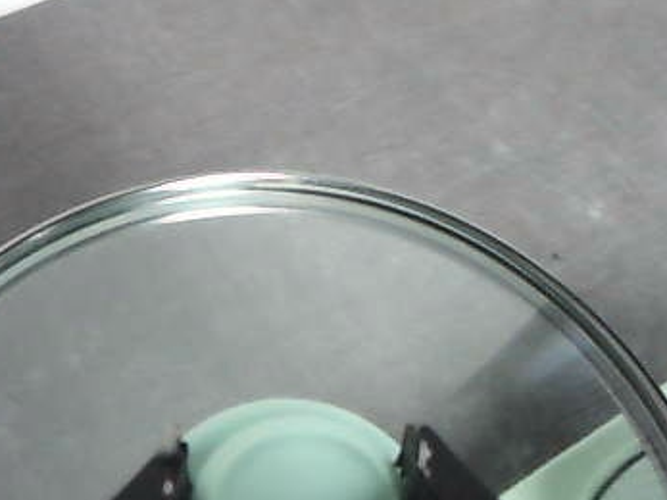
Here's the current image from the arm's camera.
The camera is separated from pixel (231, 420) by 11.4 cm.
The camera's distance to pixel (24, 260) comes out to 15.9 cm.
Pixel (289, 433) sits 11.0 cm from the camera.
From the lens, pixel (122, 62) is about 49.6 cm away.
Pixel (162, 162) appears at a camera distance of 46.9 cm.
From the lens, pixel (346, 143) is about 49.0 cm away.
Pixel (514, 243) appears at a camera distance of 47.4 cm.
